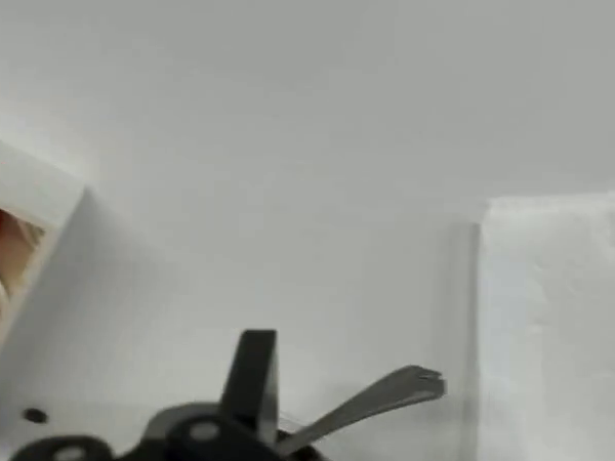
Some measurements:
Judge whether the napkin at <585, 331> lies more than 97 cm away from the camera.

No.

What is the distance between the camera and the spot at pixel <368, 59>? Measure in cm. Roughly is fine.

It's 37 cm away.

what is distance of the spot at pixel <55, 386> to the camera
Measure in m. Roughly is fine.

Close to 0.41 m.

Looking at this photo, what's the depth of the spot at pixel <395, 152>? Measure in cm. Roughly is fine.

It's roughly 38 cm from the lens.

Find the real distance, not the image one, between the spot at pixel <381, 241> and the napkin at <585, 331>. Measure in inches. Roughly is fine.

roughly 5 in

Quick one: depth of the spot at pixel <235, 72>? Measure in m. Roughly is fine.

Roughly 0.36 m.

